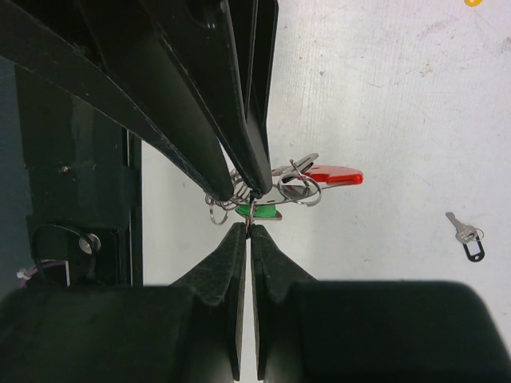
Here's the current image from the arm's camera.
camera range to the silver key at (465, 231)	0.422 m
the silver key at (465, 231) sideways correction	right: 0.290 m
